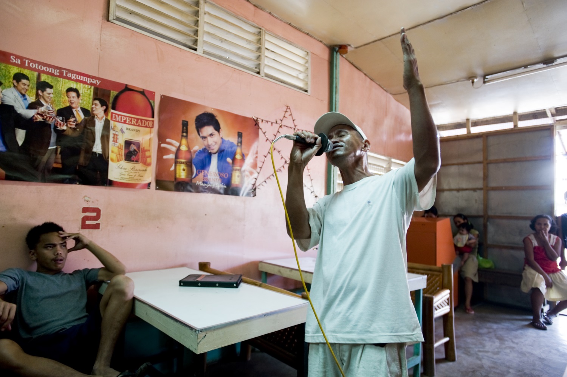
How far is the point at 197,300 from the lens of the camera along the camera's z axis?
1.47 metres

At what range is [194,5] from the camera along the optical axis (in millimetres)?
2459

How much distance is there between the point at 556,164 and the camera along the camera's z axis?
4734 millimetres

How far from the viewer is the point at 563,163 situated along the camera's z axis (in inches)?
192

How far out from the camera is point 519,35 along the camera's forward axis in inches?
125

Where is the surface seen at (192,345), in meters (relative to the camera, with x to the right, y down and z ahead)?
(-0.31, 0.54, 1.10)

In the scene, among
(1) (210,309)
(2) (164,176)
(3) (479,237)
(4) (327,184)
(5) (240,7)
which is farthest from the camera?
(3) (479,237)

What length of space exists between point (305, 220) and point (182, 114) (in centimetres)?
159

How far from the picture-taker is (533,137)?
489 cm

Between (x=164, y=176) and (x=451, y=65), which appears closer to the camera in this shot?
(x=164, y=176)

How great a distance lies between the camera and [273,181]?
9.75ft

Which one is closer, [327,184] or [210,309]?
[210,309]

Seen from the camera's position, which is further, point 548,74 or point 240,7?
point 548,74

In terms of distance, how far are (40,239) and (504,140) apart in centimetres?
603

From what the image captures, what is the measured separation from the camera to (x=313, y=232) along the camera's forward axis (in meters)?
1.23

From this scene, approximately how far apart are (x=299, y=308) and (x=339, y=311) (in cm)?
42

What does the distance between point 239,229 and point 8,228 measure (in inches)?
58.8

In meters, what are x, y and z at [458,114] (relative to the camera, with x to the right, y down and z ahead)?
(3.00, -1.27, 5.51)

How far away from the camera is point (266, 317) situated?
1.30 metres

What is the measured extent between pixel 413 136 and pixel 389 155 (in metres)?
3.82

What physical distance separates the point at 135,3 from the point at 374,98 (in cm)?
309

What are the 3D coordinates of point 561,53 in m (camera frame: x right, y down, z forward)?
(3.00, -1.46, 3.47)

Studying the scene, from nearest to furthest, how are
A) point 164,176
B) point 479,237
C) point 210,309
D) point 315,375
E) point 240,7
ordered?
point 315,375
point 210,309
point 164,176
point 240,7
point 479,237
